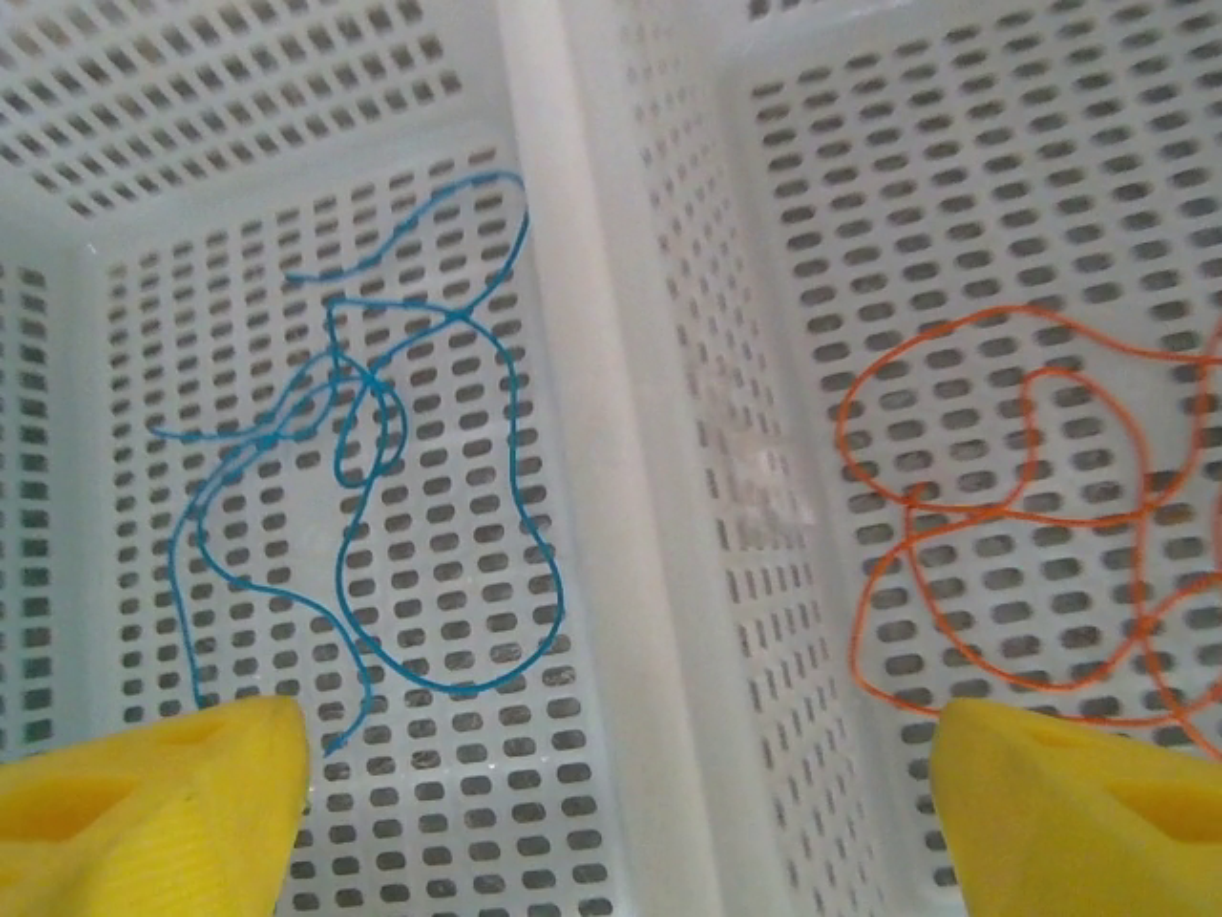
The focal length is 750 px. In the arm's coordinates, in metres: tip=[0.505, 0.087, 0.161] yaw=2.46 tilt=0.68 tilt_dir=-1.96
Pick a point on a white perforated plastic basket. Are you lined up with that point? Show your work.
White perforated plastic basket: pixel (774, 186)
Going straight down, the gripper lands at: (664, 699)
Gap right in the picture ≈ 0.021 m
Gap up in the picture ≈ 0.147 m
Picture right, in the arm's axes = (cos(yaw), sin(yaw)) = (cos(2.46), sin(2.46)) = (-0.777, 0.630)
Picture up, in the arm's axes = (-sin(yaw), cos(yaw)) = (-0.630, -0.777)
Move = gap right · picture right + gap up · picture up = 0.021 · (-0.777, 0.630) + 0.147 · (-0.630, -0.777) = (-0.109, -0.101) m
New position = tip + move = (0.505, 0.087) + (-0.109, -0.101) = (0.396, -0.014) m
Length of the move = √((-0.109)² + (-0.101)²) = 0.149 m
Lined up (within 0.02 m)? 0.149 ≥ 0.02, so no
